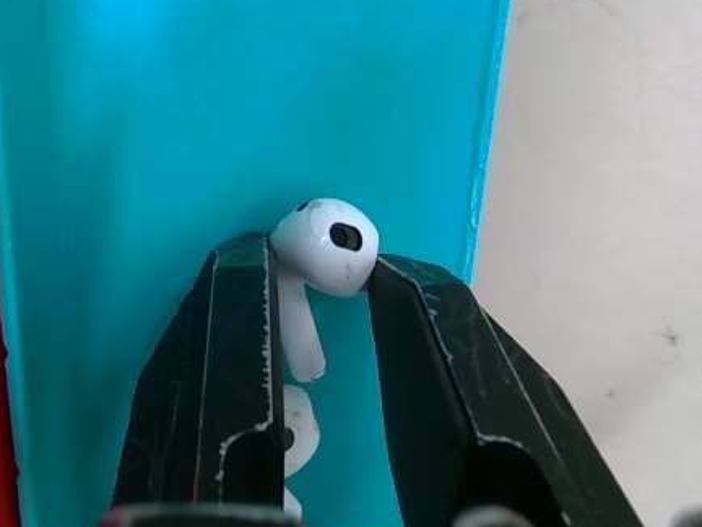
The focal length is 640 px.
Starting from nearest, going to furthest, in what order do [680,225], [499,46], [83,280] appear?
1. [83,280]
2. [499,46]
3. [680,225]

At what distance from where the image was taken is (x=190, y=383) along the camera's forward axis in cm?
6.5

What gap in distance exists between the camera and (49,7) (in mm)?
78

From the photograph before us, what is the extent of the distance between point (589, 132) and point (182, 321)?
0.088 m

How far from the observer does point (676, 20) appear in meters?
0.124

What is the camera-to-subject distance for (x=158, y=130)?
0.304 feet

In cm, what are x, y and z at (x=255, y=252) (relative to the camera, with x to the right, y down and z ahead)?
(-1.3, -0.2, 8.6)

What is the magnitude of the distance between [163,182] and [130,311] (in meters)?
0.020

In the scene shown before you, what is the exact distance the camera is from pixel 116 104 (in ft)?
0.289

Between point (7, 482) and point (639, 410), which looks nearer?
point (7, 482)

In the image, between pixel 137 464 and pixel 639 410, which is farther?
pixel 639 410

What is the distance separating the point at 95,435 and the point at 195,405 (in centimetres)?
3.6

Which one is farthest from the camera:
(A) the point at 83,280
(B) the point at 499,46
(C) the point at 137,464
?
(B) the point at 499,46

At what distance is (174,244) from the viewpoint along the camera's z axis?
0.097 metres

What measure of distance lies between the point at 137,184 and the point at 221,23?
1.09 inches

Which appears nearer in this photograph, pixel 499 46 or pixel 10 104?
pixel 10 104

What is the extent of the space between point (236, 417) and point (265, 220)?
0.049m

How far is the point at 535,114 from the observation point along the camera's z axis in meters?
0.118

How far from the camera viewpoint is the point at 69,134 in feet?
0.279

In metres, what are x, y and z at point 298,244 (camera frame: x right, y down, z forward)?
(-0.008, -0.003, 0.090)

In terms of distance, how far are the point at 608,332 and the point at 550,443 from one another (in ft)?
0.275

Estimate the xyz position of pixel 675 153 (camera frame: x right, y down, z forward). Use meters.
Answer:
(0.064, -0.022, 0.133)

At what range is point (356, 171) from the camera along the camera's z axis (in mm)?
110
